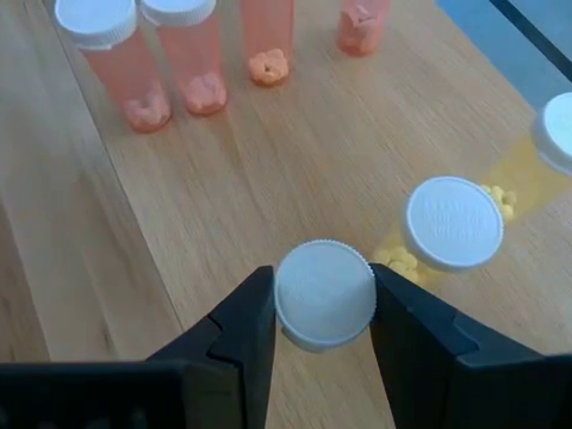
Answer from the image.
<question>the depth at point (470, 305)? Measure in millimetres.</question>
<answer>157 mm.</answer>
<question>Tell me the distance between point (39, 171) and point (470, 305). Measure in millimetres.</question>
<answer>348 mm.</answer>
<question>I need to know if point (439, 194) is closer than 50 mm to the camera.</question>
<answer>Nope.</answer>
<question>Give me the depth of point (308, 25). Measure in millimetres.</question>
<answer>211 mm.</answer>
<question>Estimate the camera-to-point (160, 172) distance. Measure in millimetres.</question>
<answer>175 mm.</answer>
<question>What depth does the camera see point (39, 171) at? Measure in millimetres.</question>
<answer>335 mm.</answer>
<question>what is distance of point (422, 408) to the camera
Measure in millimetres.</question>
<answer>70 mm.</answer>
